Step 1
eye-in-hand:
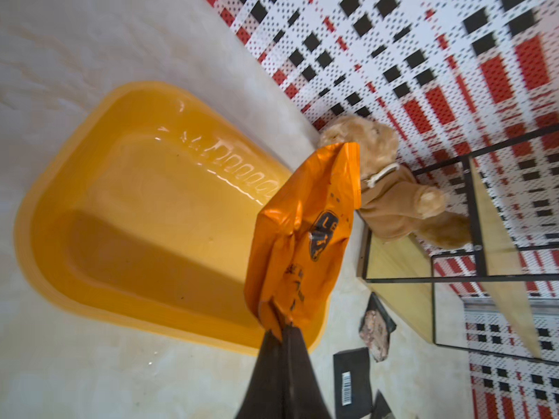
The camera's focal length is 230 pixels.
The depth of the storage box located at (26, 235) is 119 millimeters.
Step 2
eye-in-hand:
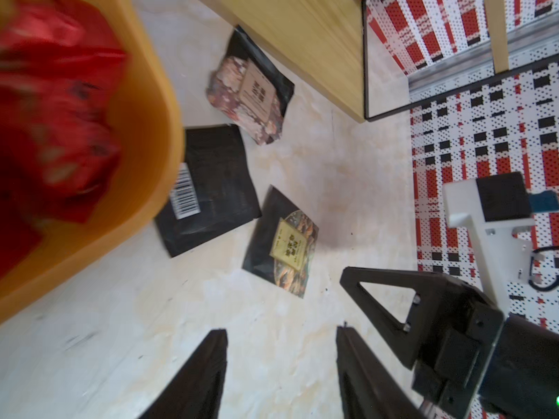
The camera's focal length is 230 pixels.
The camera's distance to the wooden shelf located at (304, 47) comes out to 267 millimeters.
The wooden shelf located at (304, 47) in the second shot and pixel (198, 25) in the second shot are 129 millimeters apart.
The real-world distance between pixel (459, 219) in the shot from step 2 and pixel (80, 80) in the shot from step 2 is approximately 227 millimeters.
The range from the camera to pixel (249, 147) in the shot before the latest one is 236 millimeters.
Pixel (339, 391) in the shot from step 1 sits 317 millimeters from the camera.
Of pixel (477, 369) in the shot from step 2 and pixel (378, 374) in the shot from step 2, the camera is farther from pixel (477, 369) in the shot from step 2.
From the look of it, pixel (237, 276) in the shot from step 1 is 256 millimeters from the camera.
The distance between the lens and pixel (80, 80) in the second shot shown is 81 millimeters.
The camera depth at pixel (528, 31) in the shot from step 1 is 266 millimeters.
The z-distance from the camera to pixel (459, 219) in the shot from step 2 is 173 millimeters.
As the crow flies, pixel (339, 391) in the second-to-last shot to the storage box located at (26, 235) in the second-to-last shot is 359 millimeters.
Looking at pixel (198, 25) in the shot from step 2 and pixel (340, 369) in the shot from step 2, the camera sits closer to pixel (340, 369) in the shot from step 2.
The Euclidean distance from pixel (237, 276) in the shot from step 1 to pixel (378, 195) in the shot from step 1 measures 244 millimeters.
